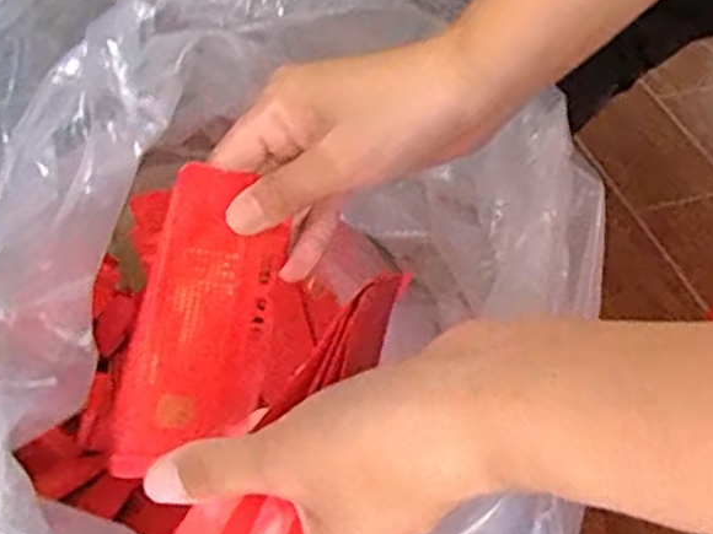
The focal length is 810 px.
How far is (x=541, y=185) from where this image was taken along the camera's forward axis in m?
0.401

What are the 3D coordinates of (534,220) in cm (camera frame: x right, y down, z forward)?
(8.9, -2.3, 40.6)

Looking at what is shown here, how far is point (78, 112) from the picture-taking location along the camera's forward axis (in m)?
0.315

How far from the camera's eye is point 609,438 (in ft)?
0.608

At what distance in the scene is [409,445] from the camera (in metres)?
0.208

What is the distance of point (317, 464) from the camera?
8.81 inches

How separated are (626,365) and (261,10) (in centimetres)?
26.3

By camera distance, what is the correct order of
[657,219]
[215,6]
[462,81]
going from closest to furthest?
[462,81] < [215,6] < [657,219]

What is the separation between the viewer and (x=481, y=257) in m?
0.434

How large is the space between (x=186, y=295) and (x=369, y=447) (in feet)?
0.491

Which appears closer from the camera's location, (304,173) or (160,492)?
(160,492)

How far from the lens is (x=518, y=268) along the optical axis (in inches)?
16.30

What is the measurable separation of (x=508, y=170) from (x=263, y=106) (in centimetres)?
14.2

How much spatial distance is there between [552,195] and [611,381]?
0.219 metres

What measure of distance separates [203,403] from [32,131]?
0.424ft

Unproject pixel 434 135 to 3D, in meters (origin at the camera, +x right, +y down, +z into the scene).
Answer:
(0.030, -0.051, 0.311)

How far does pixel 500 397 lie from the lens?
0.651 feet

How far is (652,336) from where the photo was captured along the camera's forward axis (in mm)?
206

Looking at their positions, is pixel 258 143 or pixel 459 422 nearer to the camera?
pixel 459 422

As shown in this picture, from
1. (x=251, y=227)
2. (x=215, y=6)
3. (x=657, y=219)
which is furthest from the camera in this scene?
(x=657, y=219)

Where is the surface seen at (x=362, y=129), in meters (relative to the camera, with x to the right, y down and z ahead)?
(0.002, -0.053, 0.311)

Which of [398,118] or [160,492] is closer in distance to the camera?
[160,492]

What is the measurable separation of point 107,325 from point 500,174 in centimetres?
20.6
